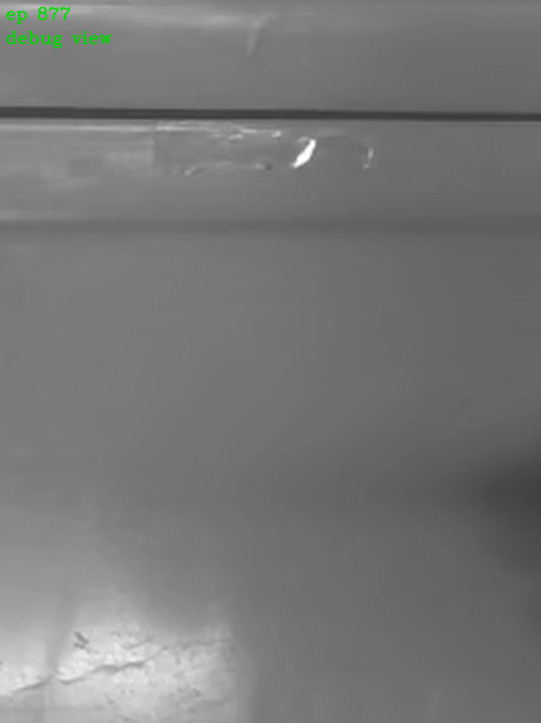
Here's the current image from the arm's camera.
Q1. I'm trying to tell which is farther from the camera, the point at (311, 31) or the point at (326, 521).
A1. point at (326, 521)

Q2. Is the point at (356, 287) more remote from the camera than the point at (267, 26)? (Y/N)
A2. Y

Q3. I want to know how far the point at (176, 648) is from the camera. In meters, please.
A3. 0.248

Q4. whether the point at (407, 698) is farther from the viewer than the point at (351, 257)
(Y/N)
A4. Y

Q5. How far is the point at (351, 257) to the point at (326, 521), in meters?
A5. 0.064

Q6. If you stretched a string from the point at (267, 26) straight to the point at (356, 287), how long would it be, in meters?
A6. 0.087

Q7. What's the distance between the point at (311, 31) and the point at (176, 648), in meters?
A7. 0.164

